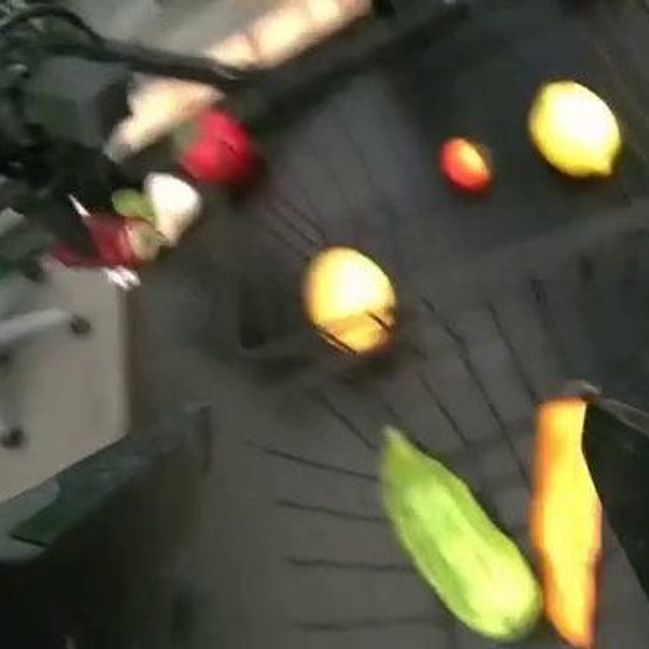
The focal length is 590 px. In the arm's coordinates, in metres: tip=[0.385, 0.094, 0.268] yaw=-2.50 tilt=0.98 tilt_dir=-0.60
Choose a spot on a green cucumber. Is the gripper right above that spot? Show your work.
Green cucumber: pixel (469, 559)
Going straight down, the gripper lands at: (580, 587)
Error right in the picture ≈ -0.049 m
Error up in the picture ≈ 0.013 m
Picture right, in the arm's axes = (cos(yaw), sin(yaw)) = (cos(-2.50), sin(-2.50)) = (-0.801, -0.598)
Picture up, in the arm's axes = (-sin(yaw), cos(yaw)) = (0.598, -0.801)
Move = error right × picture right + error up × picture up = -0.049 × (-0.801, -0.598) + 0.013 × (0.598, -0.801) = (0.047, 0.019) m
Goal = tip + move = (0.385, 0.094) + (0.047, 0.019) = (0.432, 0.113) m
Distance to move = √(0.047² + 0.019²) = 0.051 m
Lined up (within 0.02 m)? 0.051 ≥ 0.02, so no
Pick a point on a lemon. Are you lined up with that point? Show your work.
Lemon: pixel (572, 123)
Going straight down, the gripper lands at: (580, 587)
Error right in the picture ≈ 0.055 m
Error up in the picture ≈ 0.295 m
Picture right, in the arm's axes = (cos(yaw), sin(yaw)) = (cos(-2.50), sin(-2.50)) = (-0.801, -0.598)
Picture up, in the arm's axes = (-sin(yaw), cos(yaw)) = (0.598, -0.801)
Move = error right × picture right + error up × picture up = 0.055 × (-0.801, -0.598) + 0.295 × (0.598, -0.801) = (0.132, -0.269) m
Goal = tip + move = (0.385, 0.094) + (0.132, -0.269) = (0.517, -0.175) m
Distance to move = √(0.132² + (-0.269)²) = 0.300 m
Lined up (within 0.02 m)? 0.300 ≥ 0.02, so no
